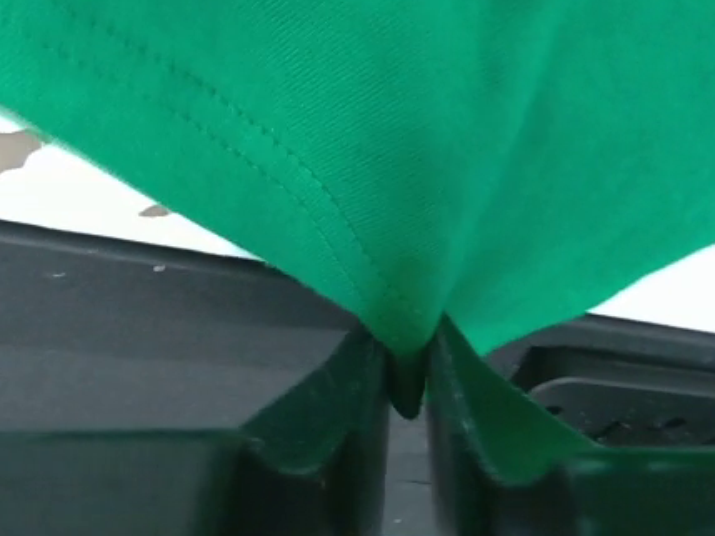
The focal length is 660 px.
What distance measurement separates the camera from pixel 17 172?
0.118 m

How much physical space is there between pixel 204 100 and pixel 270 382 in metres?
0.077

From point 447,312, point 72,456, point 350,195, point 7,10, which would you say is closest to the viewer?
point 72,456

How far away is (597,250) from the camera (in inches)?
5.41

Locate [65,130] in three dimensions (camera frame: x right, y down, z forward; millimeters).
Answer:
(-48, -23, 110)

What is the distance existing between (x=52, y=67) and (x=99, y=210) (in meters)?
0.030

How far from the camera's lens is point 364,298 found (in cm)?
13.1

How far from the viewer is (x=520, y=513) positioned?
46mm

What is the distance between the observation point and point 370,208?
121 mm

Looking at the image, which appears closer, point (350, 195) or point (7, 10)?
point (7, 10)

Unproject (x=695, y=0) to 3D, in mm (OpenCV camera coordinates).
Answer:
(55, -44, 100)

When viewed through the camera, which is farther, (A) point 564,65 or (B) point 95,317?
(B) point 95,317

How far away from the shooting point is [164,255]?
0.436 feet

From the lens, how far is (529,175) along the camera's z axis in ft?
0.399

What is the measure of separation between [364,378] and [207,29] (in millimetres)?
59

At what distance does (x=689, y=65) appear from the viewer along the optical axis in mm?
108

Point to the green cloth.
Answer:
(432, 35)

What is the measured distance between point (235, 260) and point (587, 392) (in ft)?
0.317
